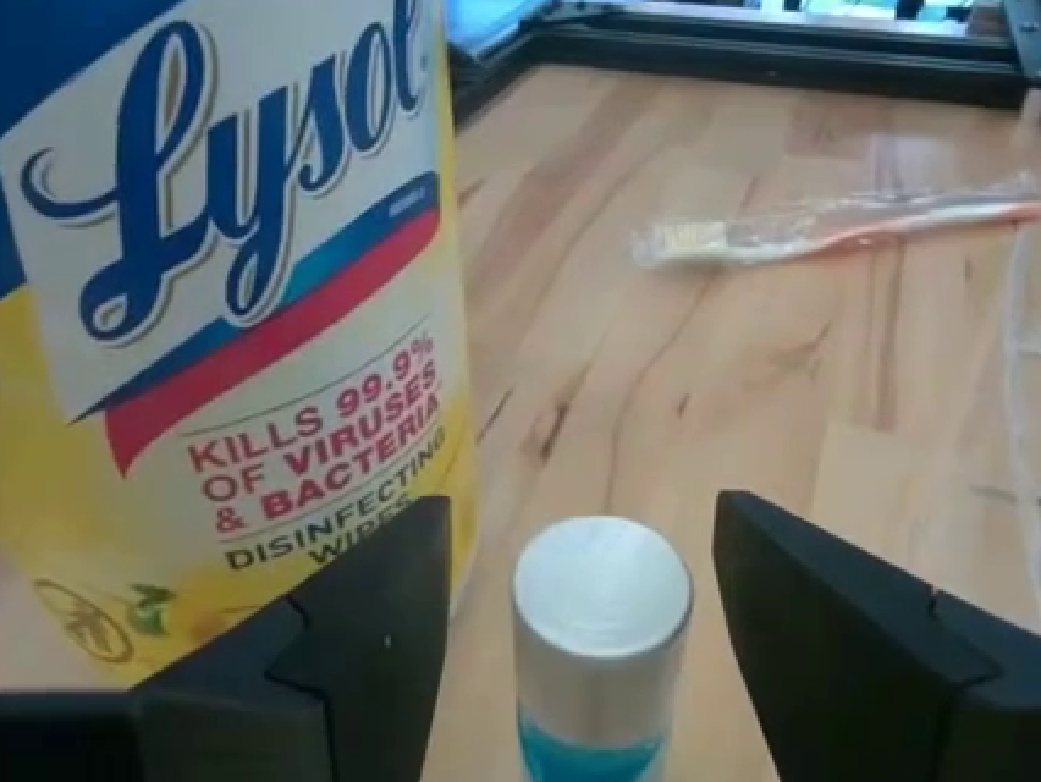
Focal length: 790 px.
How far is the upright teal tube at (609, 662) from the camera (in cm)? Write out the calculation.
Actual span ≈ 2.0 cm
Edges: (516, 662), (680, 662)
Span in pixels = 680 - 516 = 164 px
Distance from the camera = focal length * actual span / span in pixels = 790 * 2.0 / 164 = 9.6 cm
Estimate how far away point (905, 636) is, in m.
0.066
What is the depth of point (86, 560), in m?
0.138
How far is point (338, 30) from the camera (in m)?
0.104
